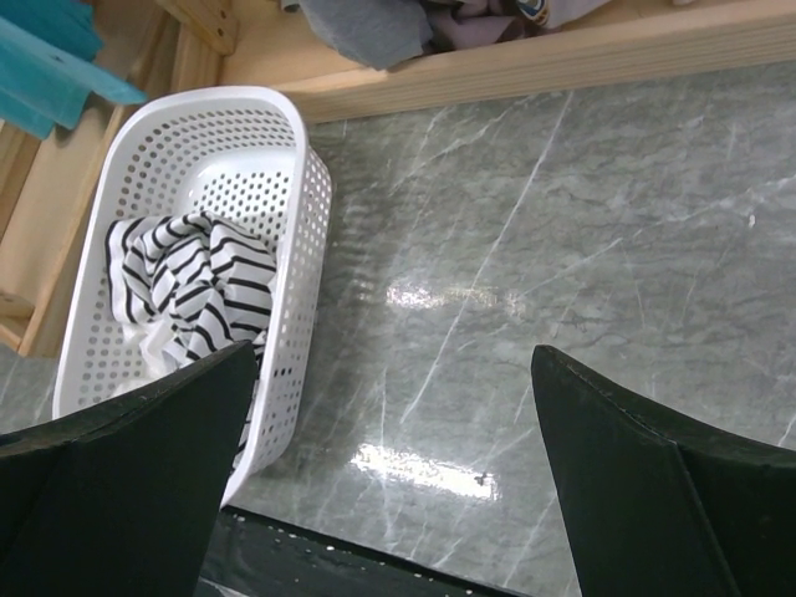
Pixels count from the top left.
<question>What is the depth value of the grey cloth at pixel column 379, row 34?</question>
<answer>35.7 centimetres</answer>
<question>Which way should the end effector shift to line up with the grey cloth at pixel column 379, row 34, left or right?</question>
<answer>left</answer>
